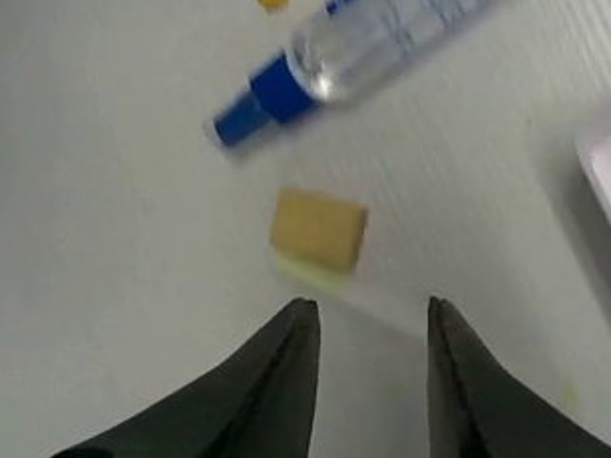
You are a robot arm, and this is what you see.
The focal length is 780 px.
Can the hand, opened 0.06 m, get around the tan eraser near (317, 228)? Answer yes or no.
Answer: yes
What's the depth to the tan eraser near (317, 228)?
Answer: 0.287 m
